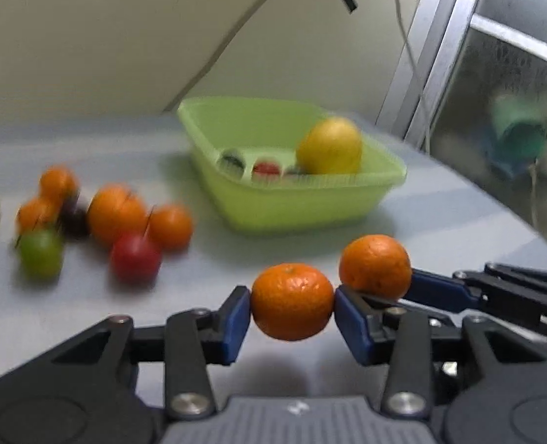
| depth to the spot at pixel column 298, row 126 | 15.7 inches |
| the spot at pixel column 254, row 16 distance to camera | 17.3 inches |
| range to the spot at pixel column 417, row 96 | 25.0 inches |
